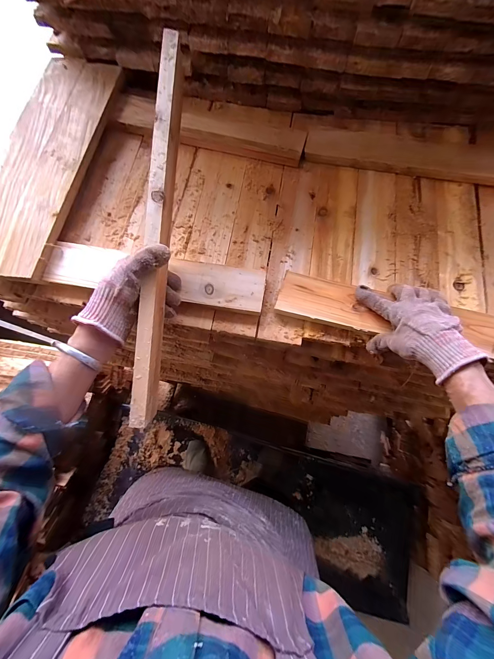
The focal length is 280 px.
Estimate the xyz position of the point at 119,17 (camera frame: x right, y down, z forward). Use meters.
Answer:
(-0.231, -0.564, 0.497)

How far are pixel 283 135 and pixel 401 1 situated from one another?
0.24 m

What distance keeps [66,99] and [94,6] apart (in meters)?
0.15

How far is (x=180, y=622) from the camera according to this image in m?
0.18

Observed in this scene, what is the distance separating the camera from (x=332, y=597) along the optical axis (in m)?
0.26

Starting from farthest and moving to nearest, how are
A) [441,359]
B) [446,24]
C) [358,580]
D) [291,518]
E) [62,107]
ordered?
[358,580], [291,518], [62,107], [446,24], [441,359]

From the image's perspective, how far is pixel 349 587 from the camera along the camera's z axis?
1.07 metres

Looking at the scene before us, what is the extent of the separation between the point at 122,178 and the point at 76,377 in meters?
0.40

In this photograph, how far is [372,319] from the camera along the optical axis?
16.64 inches

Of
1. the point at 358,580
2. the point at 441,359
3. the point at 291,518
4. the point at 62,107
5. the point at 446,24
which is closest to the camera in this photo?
the point at 441,359

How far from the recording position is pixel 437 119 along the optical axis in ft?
1.84

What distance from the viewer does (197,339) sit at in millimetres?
523

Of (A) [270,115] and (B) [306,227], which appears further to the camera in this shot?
(A) [270,115]

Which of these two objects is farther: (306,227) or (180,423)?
(180,423)

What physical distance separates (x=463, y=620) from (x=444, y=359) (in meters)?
0.23

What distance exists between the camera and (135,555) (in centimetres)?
24.4

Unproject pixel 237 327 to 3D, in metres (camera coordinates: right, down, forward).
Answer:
(-0.015, -0.004, 0.449)

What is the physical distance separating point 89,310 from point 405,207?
1.825 feet

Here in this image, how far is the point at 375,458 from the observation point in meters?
1.87

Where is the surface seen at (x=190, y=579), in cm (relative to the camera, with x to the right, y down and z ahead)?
(-4.5, 19.8, 21.8)

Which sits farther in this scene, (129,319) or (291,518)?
(291,518)

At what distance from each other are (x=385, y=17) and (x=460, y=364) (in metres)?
0.56

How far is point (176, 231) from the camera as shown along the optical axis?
492 millimetres
